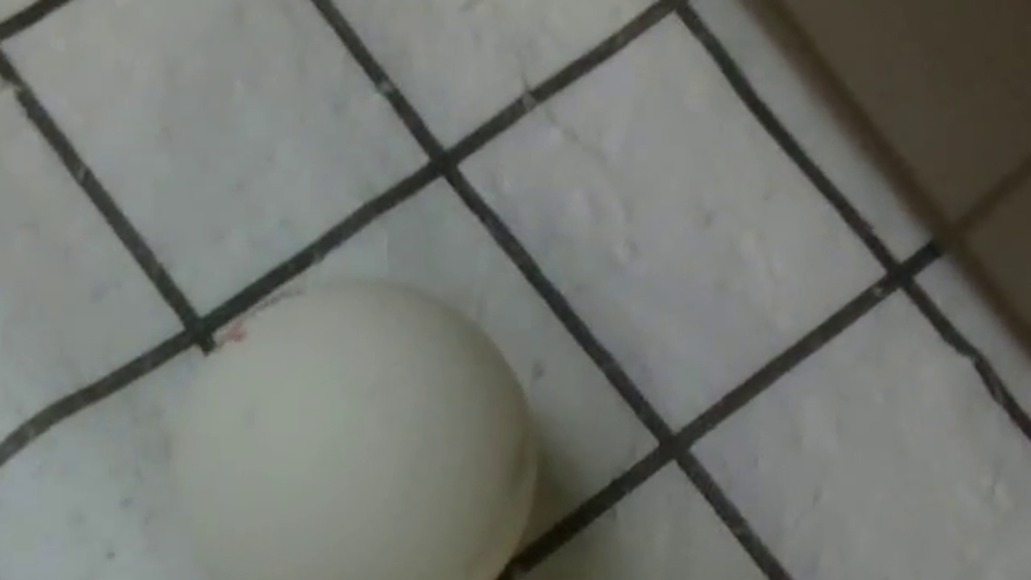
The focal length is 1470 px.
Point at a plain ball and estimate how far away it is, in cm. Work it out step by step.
Position in the image: (353, 458)
Edge pixels: (183, 513), (527, 419)
Apparent size = sqrt((527 - 183)^2 + (513 - 419)^2) = 357 px
Real size: about 3.8 cm
Distance = focal length * real size / apparent size = 1470 * 3.8 / 357 = 15.6 cm
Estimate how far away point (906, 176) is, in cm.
18.7
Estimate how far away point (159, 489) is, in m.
0.179
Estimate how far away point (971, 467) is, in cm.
18.9
